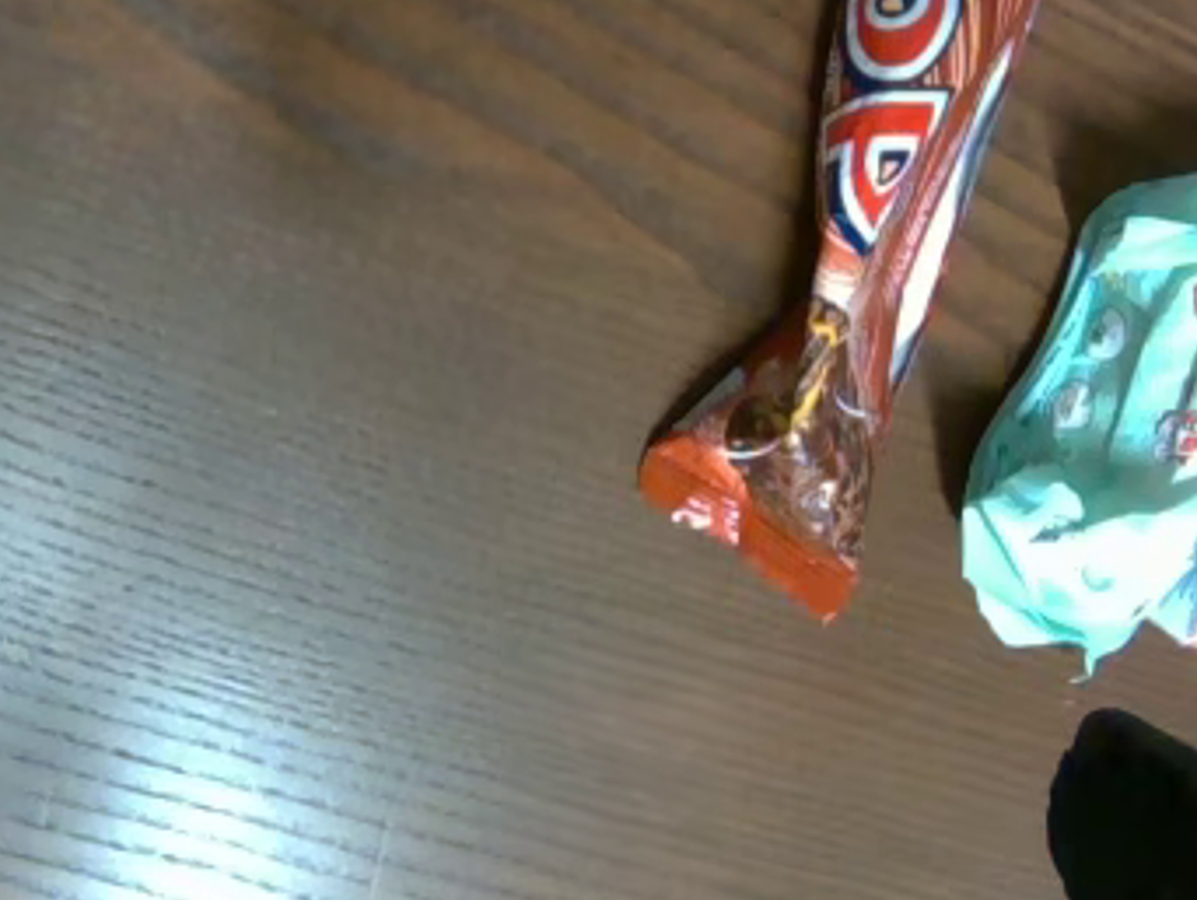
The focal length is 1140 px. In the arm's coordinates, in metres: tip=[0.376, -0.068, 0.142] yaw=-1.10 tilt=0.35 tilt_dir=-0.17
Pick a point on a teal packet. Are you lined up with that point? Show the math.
Teal packet: pixel (1111, 453)
Going straight down, the gripper lands at: (350, 404)
Offset right in the picture ≈ 0.160 m
Offset up in the picture ≈ -0.009 m
Picture right, in the arm's axes = (cos(yaw), sin(yaw)) = (cos(-1.10), sin(-1.10)) = (0.454, -0.891)
Picture up, in the arm's axes = (-sin(yaw), cos(yaw)) = (0.891, 0.454)
Move = offset right × picture right + offset up × picture up = 0.160 × (0.454, -0.891) + (-0.009) × (0.891, 0.454) = (0.065, -0.147) m
New position = tip + move = (0.376, -0.068) + (0.065, -0.147) = (0.441, -0.215) m
Distance to move = √(0.065² + (-0.147)²) = 0.161 m
Lined up (within 0.02 m)? 0.161 ≥ 0.02, so no
